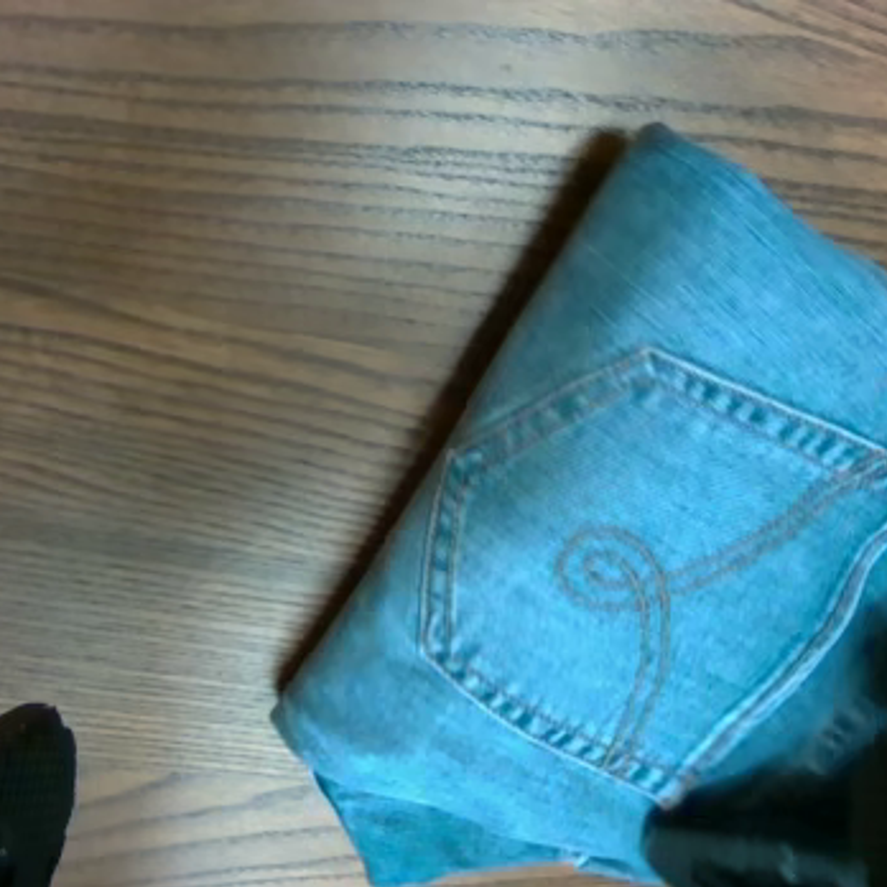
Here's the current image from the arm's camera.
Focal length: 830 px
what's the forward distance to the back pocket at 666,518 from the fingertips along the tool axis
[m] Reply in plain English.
The back pocket at 666,518 lies ahead of the gripper tips, along the gripper axis, by 0.128 metres.
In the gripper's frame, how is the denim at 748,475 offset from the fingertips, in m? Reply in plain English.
Using the gripper's own axes, the move from the fingertips to the denim at 748,475 is 0.077 metres right, 0.032 metres down and 0.133 metres forward.
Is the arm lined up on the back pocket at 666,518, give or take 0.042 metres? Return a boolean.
False
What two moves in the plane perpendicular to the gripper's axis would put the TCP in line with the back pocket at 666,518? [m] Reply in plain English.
The in-plane displacement from the gripper axis to the back pocket at 666,518 amounts to 0.055 metres right and 0.043 metres down.
